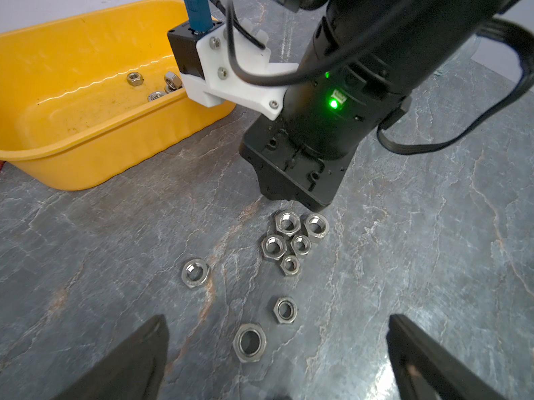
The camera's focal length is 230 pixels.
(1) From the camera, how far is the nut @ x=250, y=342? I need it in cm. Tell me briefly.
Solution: The estimated depth of the nut @ x=250, y=342 from the camera is 18 centimetres.
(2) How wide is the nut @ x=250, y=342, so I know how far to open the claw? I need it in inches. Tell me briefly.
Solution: Side to side, the width of the nut @ x=250, y=342 is about 1 inch.
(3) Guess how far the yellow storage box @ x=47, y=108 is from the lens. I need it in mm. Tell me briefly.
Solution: In camera coordinates, the yellow storage box @ x=47, y=108 has a depth of 258 millimetres.
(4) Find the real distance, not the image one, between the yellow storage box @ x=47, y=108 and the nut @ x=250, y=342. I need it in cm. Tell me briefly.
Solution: The distance from the yellow storage box @ x=47, y=108 to the nut @ x=250, y=342 is 32 centimetres.
